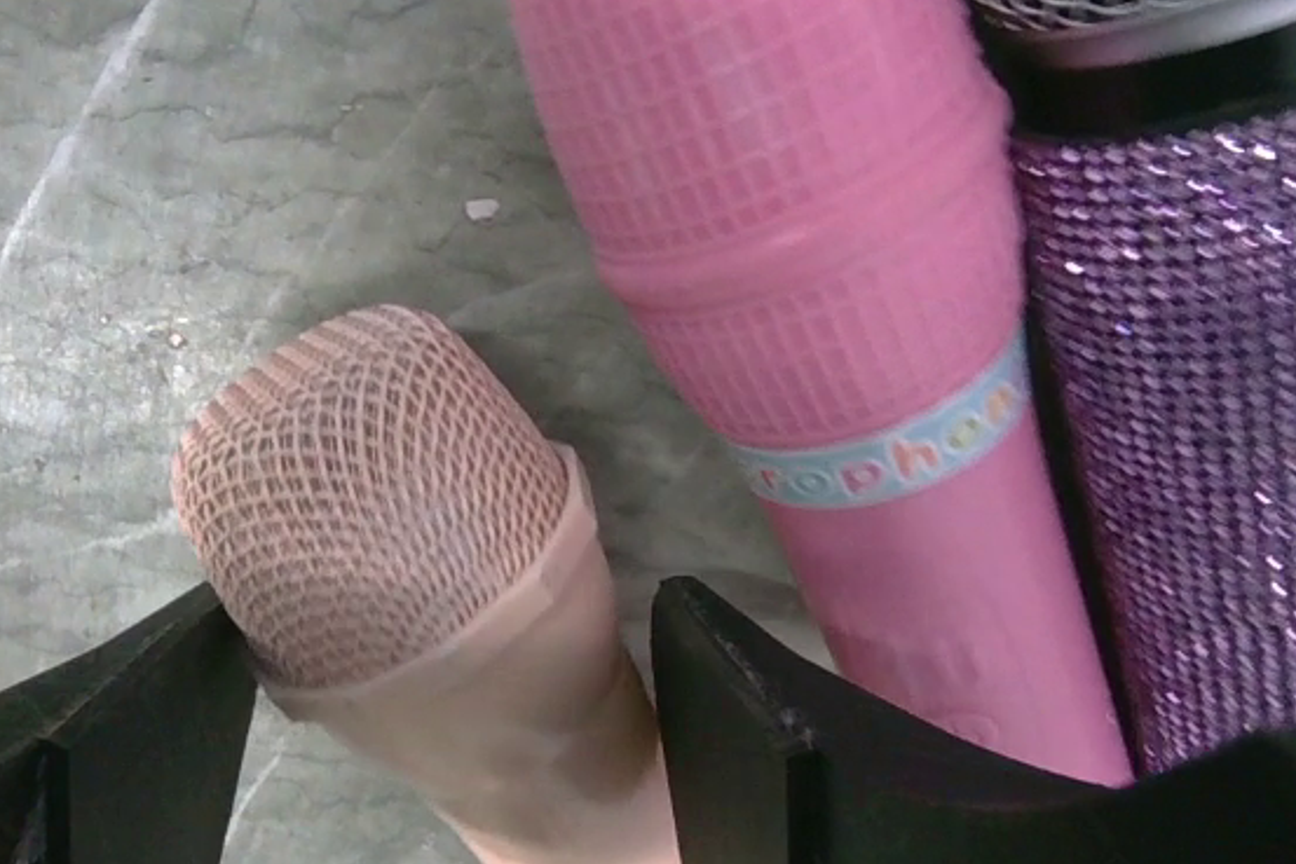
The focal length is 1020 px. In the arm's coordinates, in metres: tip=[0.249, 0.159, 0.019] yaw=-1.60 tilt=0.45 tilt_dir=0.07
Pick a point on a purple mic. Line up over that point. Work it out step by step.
Purple mic: at (1264, 378)
Where the gripper would land: (457, 593)
Error right in the image ~ 0.087 m
Error up in the image ~ 0.044 m
Image right, in the arm's axes = (cos(yaw), sin(yaw)) = (cos(-1.60), sin(-1.60)) = (-0.029, -1.000)
Image up, in the arm's axes = (-sin(yaw), cos(yaw)) = (1.000, -0.029)
Move = error right * image right + error up * image up = 0.087 * (-0.029, -1.000) + 0.044 * (1.000, -0.029) = (0.041, -0.088) m
Goal = tip + move = (0.249, 0.159) + (0.041, -0.088) = (0.290, 0.071) m
Distance to move = sqrt(0.041**2 + (-0.088)**2) = 0.097 m
Lined up before moving (within 0.02 m)? 0.097 >= 0.02, so no
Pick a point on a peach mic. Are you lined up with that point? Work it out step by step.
Peach mic: at (387, 483)
Where the gripper would land: (457, 593)
Error right in the image ~ -0.006 m
Error up in the image ~ 0.027 m
Image right, in the arm's axes = (cos(yaw), sin(yaw)) = (cos(-1.60), sin(-1.60)) = (-0.029, -1.000)
Image up, in the arm's axes = (-sin(yaw), cos(yaw)) = (1.000, -0.029)
Move = error right * image right + error up * image up = -0.006 * (-0.029, -1.000) + 0.027 * (1.000, -0.029) = (0.027, 0.005) m
Goal = tip + move = (0.249, 0.159) + (0.027, 0.005) = (0.276, 0.164) m
Distance to move = sqrt(0.027**2 + 0.005**2) = 0.027 m
Lined up (within 0.02 m)? 0.027 >= 0.02, so no
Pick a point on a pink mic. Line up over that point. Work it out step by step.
Pink mic: at (797, 167)
Where the gripper would land: (457, 593)
Error right in the image ~ 0.034 m
Error up in the image ~ 0.065 m
Image right, in the arm's axes = (cos(yaw), sin(yaw)) = (cos(-1.60), sin(-1.60)) = (-0.029, -1.000)
Image up, in the arm's axes = (-sin(yaw), cos(yaw)) = (1.000, -0.029)
Move = error right * image right + error up * image up = 0.034 * (-0.029, -1.000) + 0.065 * (1.000, -0.029) = (0.064, -0.036) m
Goal = tip + move = (0.249, 0.159) + (0.064, -0.036) = (0.313, 0.123) m
Distance to move = sqrt(0.064**2 + (-0.036)**2) = 0.073 m
Lined up before moving (within 0.02 m)? 0.073 >= 0.02, so no
